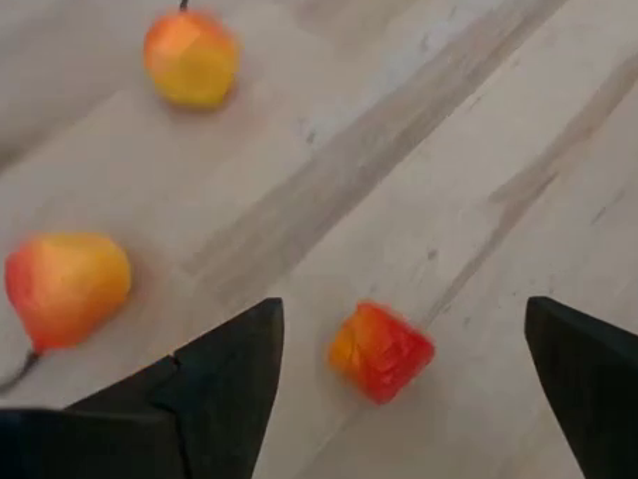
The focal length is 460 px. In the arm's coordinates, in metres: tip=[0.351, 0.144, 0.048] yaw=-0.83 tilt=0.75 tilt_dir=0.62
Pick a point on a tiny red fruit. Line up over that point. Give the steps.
Tiny red fruit: pixel (380, 351)
Where the gripper would land: (389, 331)
Offset right in the picture ≈ -0.002 m
Offset up in the picture ≈ -0.005 m
Picture right, in the arm's axes = (cos(yaw), sin(yaw)) = (cos(-0.83), sin(-0.83)) = (0.675, -0.738)
Picture up, in the arm's axes = (-sin(yaw), cos(yaw)) = (0.738, 0.675)
Move = offset right * picture right + offset up * picture up = -0.002 * (0.675, -0.738) + (-0.005) * (0.738, 0.675) = (-0.005, -0.002) m
Goal = tip + move = (0.351, 0.144) + (-0.005, -0.002) = (0.346, 0.142) m
Distance to move = sqrt((-0.005)^2 + (-0.002)^2) = 0.005 m
Lined up to begin with (within 0.02 m)? 0.005 < 0.02, so yes
